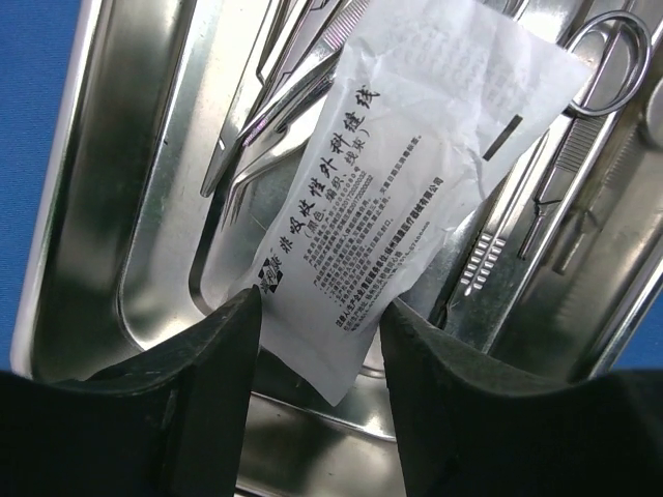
<question>Can you tell how far the spot at pixel (441, 305) is from the camera?
A. 99 millimetres
B. 153 millimetres</question>
<answer>B.</answer>
<question>Camera distance of the spot at pixel (281, 143)?
A. 29 millimetres
B. 64 millimetres
C. 13 millimetres
D. 140 millimetres</question>
<answer>D.</answer>
<question>From the camera's point of view, is the spot at pixel (192, 348) or the spot at pixel (250, 108) farther away?
A. the spot at pixel (250, 108)
B. the spot at pixel (192, 348)</question>
<answer>A.</answer>
<question>Which is farther from the spot the photo was taken from, the spot at pixel (470, 154) or the spot at pixel (428, 302)?
A. the spot at pixel (428, 302)
B. the spot at pixel (470, 154)</question>
<answer>A.</answer>
